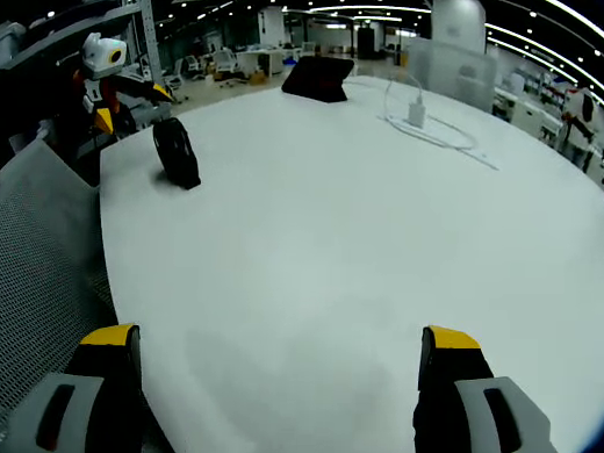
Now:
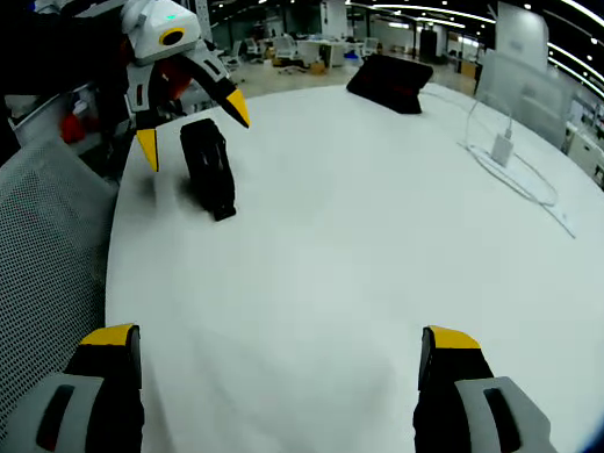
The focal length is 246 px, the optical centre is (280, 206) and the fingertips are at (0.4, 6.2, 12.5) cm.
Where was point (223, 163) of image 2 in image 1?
[188, 148]
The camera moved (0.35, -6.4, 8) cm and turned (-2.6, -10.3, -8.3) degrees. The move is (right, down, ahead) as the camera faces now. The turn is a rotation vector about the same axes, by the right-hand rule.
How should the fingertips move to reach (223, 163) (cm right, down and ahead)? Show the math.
Match in image 1: (188, 148)
Lens distortion: too large to triangulate
Estimated depth: about 24.8 cm
Right of the camera: about -5.9 cm
Down from the camera: about -4.5 cm
From the fingertips = (right, down, depth) - fingertips = (-5.9, -4.5, 24.8) - (0.4, 6.2, 12.5) = (-6.3, -10.7, 12.3) cm
Between the fingers? no
